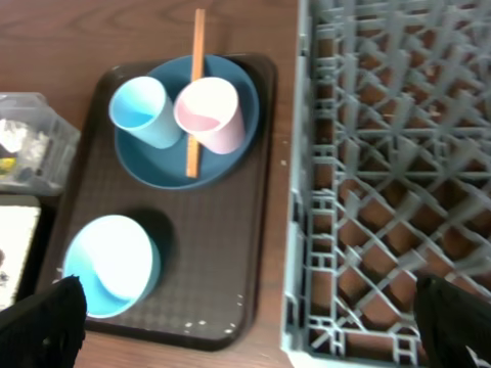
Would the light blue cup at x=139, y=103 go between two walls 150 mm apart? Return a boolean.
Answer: True
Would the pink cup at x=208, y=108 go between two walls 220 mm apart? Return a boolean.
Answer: True
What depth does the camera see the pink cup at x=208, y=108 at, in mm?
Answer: 430 mm
